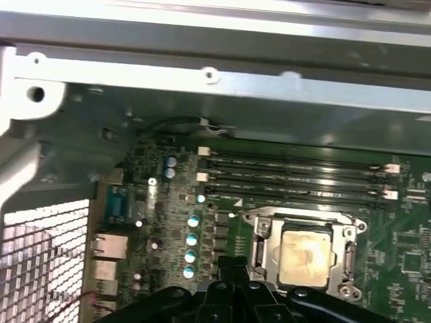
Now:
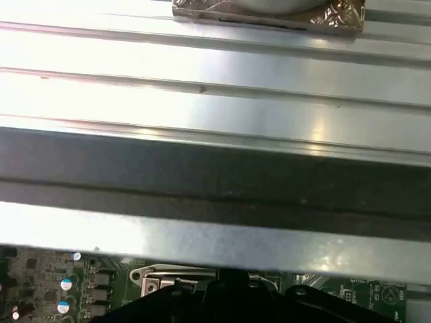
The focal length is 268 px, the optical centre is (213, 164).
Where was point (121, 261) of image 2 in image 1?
[235, 204]
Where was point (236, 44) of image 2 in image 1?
[321, 18]
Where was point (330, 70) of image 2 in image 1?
[407, 42]
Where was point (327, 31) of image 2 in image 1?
[406, 5]
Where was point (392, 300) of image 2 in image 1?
out of view
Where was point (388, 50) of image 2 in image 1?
out of view
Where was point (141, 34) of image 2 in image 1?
[236, 9]
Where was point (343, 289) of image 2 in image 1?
[423, 228]
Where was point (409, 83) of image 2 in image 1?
out of view
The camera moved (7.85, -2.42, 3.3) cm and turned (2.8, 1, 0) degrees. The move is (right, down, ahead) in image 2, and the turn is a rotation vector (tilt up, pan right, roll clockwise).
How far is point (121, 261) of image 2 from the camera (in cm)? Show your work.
Match in image 1: (235, 204)
Lens distortion: small
Corrected for the turn = (235, 204) rotated by (-2.8, -1, 0) degrees = (230, 217)
Disparity in x = 230 - 121 = 109 px
Pixels from centre = 230 - 213 = 17 px
Depth = (focal length * move right - pixels from centre * move ahead) / disparity = (268 * 7.85 - 17 * 3.3) / 109 = (2103.8 - 56.1) / 109 = 2047.7 / 109 = 18.8 cm
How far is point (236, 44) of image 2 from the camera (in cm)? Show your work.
Match in image 1: (321, 18)
Lens distortion: small
Corrected for the turn = (321, 18) rotated by (-2.8, -1, 0) degrees = (313, 35)
Disparity in x = 313 - 236 = 77 px
Pixels from centre = 313 - 213 = 100 px
Depth = (focal length * move right - pixels from centre * move ahead) / disparity = (268 * 7.85 - 100 * 3.3) / 77 = (2103.8 - 330) / 77 = 1773.8 / 77 = 23.0 cm
